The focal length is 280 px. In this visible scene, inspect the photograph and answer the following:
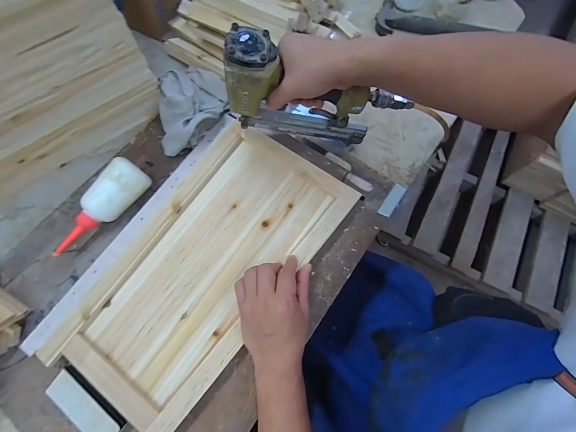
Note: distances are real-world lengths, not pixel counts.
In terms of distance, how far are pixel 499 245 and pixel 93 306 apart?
1.258 m

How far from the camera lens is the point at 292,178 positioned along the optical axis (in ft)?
1.514

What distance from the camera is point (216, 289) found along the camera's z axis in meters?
0.409

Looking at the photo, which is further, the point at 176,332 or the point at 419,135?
the point at 419,135

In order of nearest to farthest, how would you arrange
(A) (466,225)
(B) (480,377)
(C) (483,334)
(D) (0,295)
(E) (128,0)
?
(B) (480,377) → (C) (483,334) → (D) (0,295) → (E) (128,0) → (A) (466,225)

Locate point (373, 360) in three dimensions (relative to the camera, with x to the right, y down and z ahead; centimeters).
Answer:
(13.4, 22.8, 43.7)

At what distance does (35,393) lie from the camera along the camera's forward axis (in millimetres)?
370

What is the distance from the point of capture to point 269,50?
0.325 metres

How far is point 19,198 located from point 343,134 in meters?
0.561

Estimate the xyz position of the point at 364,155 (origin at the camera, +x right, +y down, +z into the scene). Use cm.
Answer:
(13.8, -10.9, 49.9)

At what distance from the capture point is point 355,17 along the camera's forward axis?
60.5 cm

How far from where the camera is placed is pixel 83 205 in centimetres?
40.7

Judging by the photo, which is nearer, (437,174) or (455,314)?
(455,314)

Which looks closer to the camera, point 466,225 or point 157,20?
point 157,20

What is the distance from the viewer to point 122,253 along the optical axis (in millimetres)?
416

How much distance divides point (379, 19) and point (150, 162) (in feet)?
1.776

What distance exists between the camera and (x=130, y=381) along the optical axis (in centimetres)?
36.5

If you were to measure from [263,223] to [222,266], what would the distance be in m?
0.091

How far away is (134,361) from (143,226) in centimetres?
18.8

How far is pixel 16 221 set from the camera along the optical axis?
45.7 centimetres

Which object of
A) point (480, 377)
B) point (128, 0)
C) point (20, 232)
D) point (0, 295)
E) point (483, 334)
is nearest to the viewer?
point (480, 377)

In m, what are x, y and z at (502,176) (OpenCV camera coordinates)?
(0.847, -0.158, 1.100)

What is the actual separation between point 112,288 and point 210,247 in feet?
0.490
